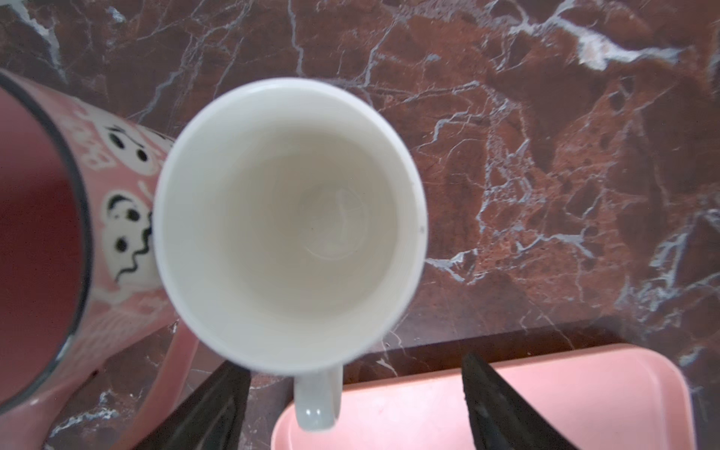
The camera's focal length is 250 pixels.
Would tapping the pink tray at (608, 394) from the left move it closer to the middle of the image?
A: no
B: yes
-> A
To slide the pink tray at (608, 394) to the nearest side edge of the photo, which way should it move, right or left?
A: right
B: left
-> A
